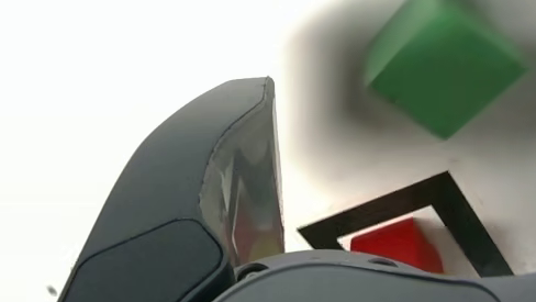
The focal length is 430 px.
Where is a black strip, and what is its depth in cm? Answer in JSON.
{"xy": [439, 192], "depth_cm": 23.1}
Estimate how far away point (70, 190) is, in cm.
28.7
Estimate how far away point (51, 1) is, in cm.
21.4
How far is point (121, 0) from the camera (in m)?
0.206
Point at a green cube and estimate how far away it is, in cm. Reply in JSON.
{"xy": [437, 60], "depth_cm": 15.2}
